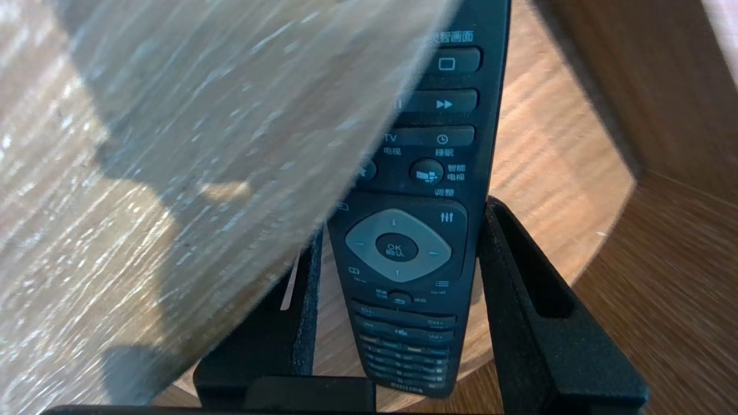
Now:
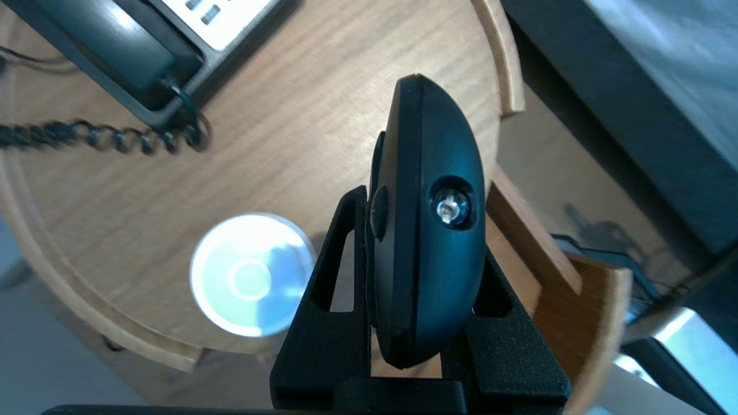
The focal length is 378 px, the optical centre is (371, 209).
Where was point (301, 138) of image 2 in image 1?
out of view
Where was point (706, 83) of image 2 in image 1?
out of view
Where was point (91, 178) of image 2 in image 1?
out of view
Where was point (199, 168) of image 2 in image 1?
out of view
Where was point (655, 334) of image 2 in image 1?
out of view
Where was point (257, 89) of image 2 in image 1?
out of view
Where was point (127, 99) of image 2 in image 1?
out of view
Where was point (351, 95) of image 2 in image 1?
out of view
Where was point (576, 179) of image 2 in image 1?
out of view
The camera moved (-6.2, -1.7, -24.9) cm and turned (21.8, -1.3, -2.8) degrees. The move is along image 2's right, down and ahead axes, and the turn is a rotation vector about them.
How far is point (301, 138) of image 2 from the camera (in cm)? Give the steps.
Same point in image 1: out of view, so can't triangulate
Depth ≈ 30.2 cm
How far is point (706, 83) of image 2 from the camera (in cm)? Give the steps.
Same point in image 1: out of view, so can't triangulate
Depth ≈ 51.4 cm
